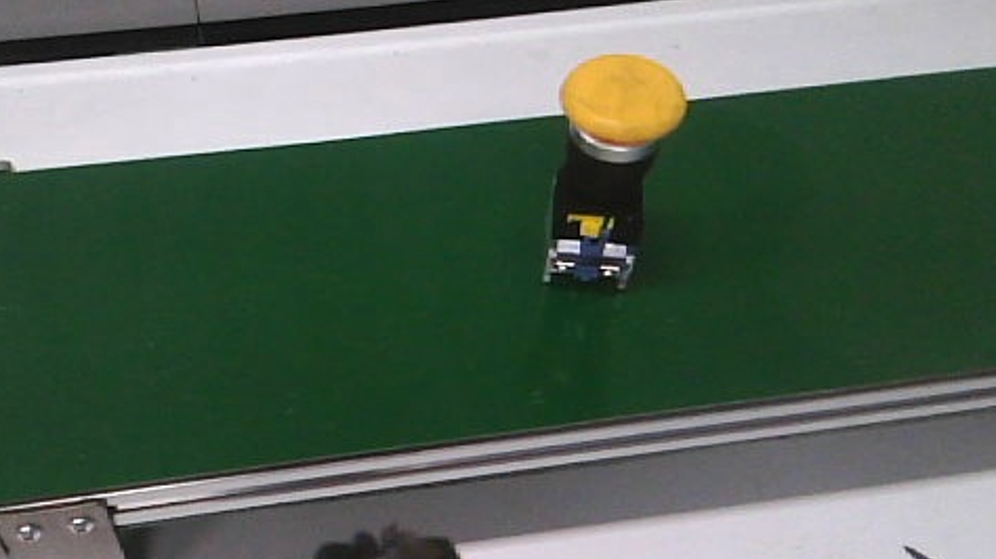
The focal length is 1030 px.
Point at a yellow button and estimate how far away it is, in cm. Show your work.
Location: (620, 99)
Edges: (562, 99), (686, 99)
Span in pixels = 686 - 562 = 124 px
True span: about 3.6 cm
Distance = focal length * true span / span in pixels = 1030 * 3.6 / 124 = 29.9 cm
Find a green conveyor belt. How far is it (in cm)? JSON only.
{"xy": [97, 326], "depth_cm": 35.7}
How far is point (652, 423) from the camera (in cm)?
33.5
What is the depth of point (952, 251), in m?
0.38
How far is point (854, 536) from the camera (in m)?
0.39
